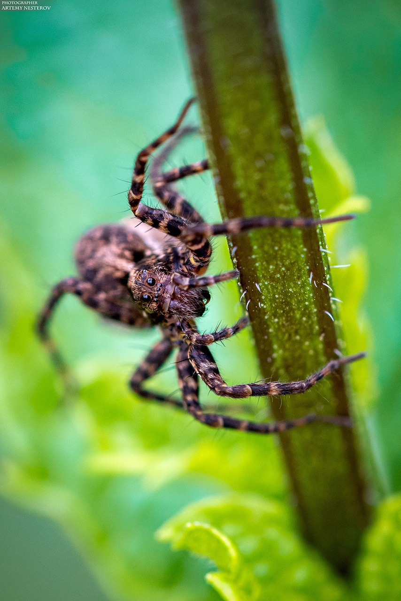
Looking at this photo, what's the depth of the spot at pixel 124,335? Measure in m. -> around 0.045 metres
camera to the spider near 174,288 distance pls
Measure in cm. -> around 3.7 centimetres
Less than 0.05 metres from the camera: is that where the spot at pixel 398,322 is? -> yes
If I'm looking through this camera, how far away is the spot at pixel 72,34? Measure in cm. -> around 5.0 centimetres
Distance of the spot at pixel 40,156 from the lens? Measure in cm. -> around 4.8 centimetres
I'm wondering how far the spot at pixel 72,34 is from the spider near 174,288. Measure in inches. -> around 0.9 inches
